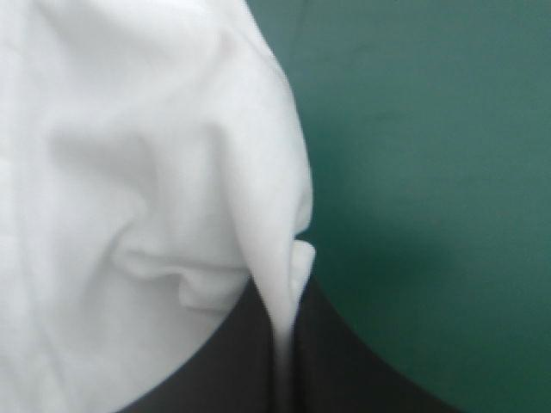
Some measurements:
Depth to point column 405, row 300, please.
The depth is 15.8 cm.

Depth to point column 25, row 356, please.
The depth is 16.0 cm.

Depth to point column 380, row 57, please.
The depth is 14.5 cm.

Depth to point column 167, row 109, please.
The depth is 14.2 cm.

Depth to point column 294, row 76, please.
The depth is 14.8 cm.

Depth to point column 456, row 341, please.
The depth is 15.9 cm.

